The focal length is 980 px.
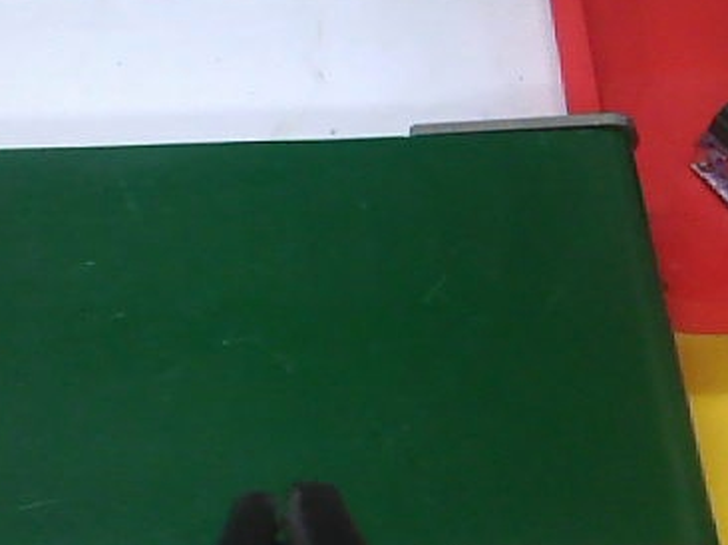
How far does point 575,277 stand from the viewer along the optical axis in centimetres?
32.6

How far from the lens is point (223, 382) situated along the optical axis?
30.4 centimetres

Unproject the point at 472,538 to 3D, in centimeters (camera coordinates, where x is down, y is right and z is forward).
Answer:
(7.6, 3.1, 28.2)

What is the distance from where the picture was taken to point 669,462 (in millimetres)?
296

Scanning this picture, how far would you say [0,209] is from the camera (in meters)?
0.34

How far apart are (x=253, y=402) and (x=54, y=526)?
0.07m

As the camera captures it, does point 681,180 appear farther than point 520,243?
Yes

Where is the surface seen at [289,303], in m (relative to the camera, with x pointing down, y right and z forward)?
(0.010, -0.024, 0.319)

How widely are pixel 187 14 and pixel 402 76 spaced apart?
111 mm

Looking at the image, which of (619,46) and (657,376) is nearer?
(657,376)

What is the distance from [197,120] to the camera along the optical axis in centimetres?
44.4

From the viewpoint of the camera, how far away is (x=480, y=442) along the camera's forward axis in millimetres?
297

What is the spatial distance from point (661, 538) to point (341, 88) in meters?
0.25

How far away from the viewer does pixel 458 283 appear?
1.062 feet

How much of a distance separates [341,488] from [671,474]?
96mm

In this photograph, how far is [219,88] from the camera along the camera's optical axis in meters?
0.45

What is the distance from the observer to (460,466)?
0.961 feet

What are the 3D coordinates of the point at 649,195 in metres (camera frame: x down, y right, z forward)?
(-0.032, 0.118, 0.424)

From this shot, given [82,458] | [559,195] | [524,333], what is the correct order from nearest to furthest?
[82,458] < [524,333] < [559,195]

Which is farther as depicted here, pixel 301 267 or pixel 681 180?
pixel 681 180

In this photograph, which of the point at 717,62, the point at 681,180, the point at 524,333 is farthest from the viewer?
the point at 717,62

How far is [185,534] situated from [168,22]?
0.28 meters

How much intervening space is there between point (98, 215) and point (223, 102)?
13.2 cm
